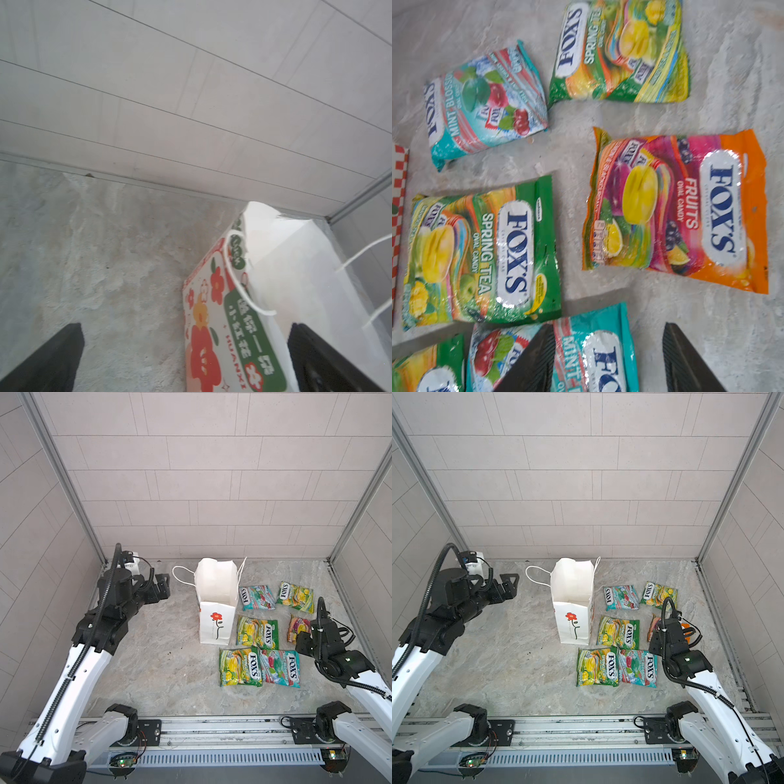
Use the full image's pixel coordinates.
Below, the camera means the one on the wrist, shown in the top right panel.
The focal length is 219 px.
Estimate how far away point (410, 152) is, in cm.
29.8
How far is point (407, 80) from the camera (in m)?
0.329
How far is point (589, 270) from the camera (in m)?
0.225
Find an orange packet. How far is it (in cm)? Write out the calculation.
Location: (675, 210)
Endpoints: (588, 209), (765, 211)
Size in the image = √((765 − 588)² + (211 − 209)²) = 177 px
Physical size ≈ 16.2 cm
Depth = focal length × physical size ÷ size in the image = 219 × 16.2 ÷ 177 = 20.0 cm
